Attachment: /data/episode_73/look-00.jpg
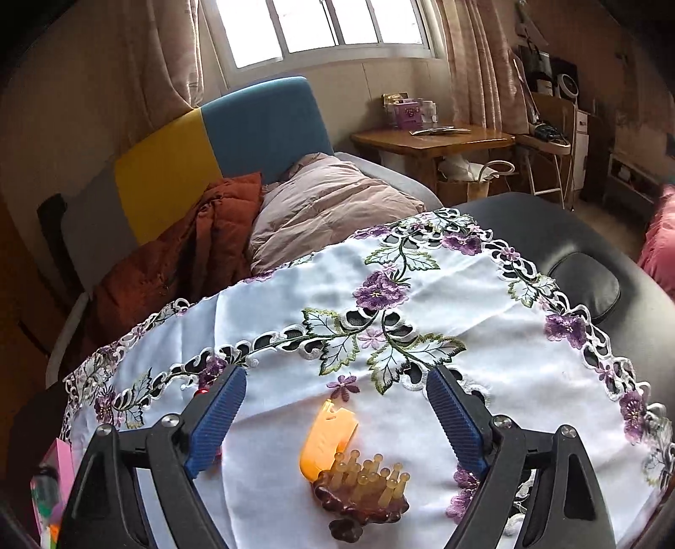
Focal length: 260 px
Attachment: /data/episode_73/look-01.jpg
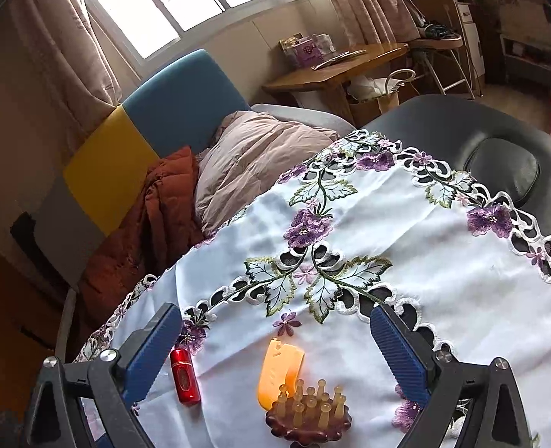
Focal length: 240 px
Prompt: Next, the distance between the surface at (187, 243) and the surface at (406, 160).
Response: 49.7 cm

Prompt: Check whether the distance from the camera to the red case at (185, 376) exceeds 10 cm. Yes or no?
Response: yes

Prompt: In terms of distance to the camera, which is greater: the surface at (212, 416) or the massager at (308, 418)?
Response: the surface at (212, 416)

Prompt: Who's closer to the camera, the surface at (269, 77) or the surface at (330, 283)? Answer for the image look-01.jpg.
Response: the surface at (330, 283)

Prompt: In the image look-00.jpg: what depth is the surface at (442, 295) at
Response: 27.8 cm

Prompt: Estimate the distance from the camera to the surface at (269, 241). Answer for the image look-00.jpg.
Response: 51.1 cm

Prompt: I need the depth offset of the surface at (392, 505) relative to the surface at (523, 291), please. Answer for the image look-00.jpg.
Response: -13.8 cm

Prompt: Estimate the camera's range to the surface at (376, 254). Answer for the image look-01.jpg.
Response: 23.1 cm

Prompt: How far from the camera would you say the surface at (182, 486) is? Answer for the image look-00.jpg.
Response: 4.3 cm

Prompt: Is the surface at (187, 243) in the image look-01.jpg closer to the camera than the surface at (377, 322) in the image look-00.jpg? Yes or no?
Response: no

